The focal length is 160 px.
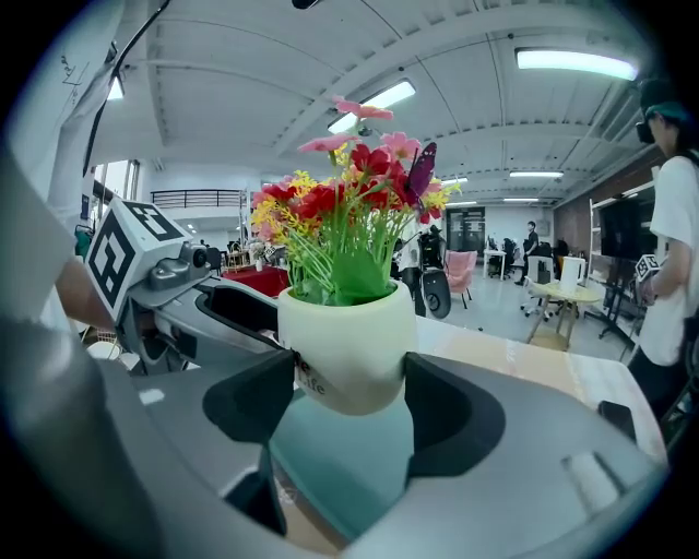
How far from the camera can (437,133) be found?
213.9 cm

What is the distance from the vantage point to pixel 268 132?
6.772 feet

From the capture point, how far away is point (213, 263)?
262.9 centimetres

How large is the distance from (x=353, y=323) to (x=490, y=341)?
0.45 meters

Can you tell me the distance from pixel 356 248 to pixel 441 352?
354 mm

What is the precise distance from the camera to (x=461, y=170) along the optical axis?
343.2cm

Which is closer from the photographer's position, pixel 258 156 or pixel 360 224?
pixel 360 224

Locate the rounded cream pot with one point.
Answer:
[343, 344]

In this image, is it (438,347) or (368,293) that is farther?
(438,347)

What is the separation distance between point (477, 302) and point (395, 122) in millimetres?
3216

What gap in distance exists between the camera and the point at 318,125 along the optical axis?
2037 millimetres

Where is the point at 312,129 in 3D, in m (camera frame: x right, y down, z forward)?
(-0.610, -2.334, 2.139)

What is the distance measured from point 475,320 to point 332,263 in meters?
2.54

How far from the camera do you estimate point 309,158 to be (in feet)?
10.18

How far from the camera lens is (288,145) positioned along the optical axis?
223.6 centimetres

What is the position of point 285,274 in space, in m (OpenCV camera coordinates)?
(-0.674, 0.009, 1.647)

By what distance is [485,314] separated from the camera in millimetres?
1962

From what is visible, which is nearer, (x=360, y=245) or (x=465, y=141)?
(x=360, y=245)
